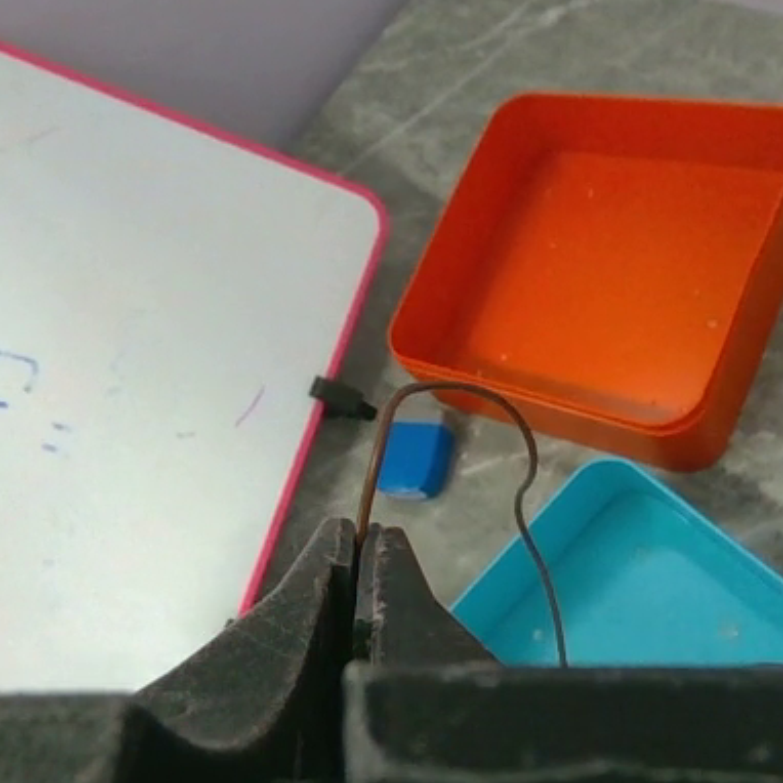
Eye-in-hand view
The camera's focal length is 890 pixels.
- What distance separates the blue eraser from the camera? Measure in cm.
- 50.9 centimetres
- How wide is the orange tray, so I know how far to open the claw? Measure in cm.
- 19.5 centimetres
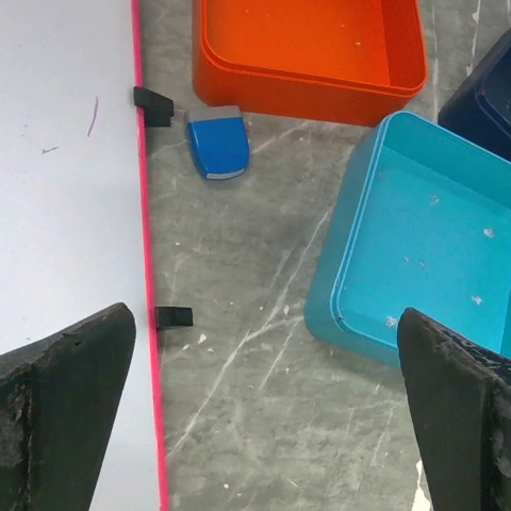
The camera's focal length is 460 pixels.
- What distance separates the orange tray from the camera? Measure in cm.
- 41.0 centimetres
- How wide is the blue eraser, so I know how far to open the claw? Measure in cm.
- 4.3 centimetres
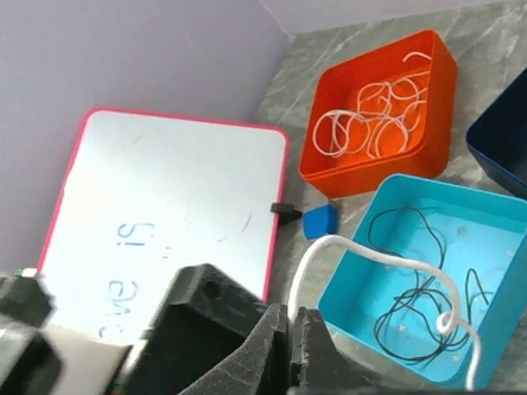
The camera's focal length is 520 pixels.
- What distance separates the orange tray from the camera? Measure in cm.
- 62.8 centimetres
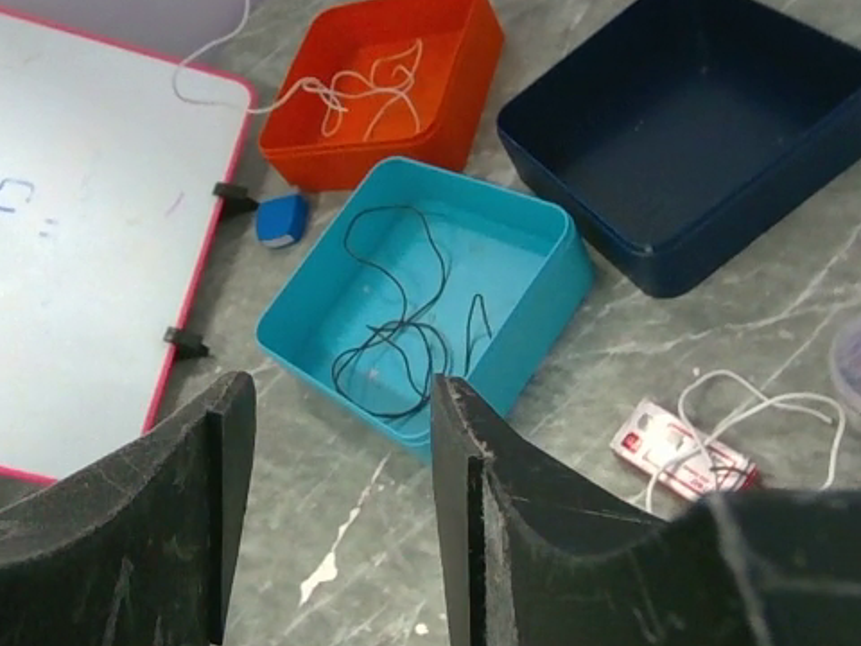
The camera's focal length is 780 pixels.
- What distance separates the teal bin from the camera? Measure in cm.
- 59.2 centimetres
